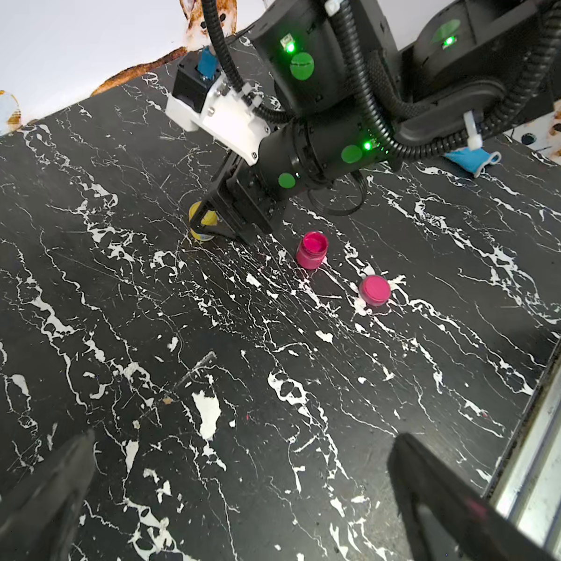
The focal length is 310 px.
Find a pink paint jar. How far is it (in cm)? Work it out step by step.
Pixel: (311, 248)
Endpoints: (304, 268), (322, 232)
Size in the image = √((322 - 304)² + (268 - 232)²) = 40 px
Real size ≈ 4.5 cm
Distance from the camera = focal length × real size / size in the image = 310 × 4.5 / 40 = 34.9 cm
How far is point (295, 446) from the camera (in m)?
0.293
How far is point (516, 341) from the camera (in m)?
0.358
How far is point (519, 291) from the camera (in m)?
0.389
